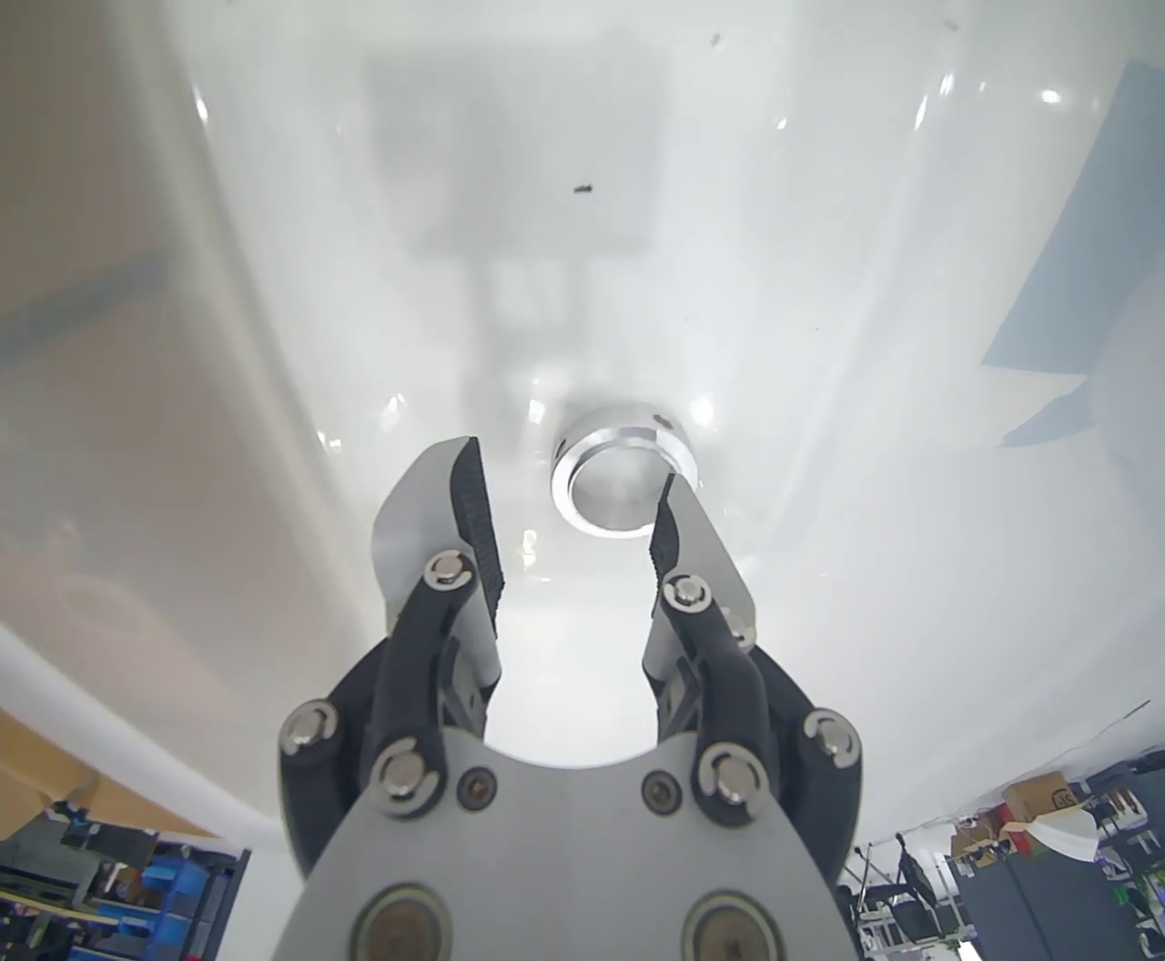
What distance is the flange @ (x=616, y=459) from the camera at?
The depth is 14.5 centimetres.
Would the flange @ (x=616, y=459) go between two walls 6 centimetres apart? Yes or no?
yes
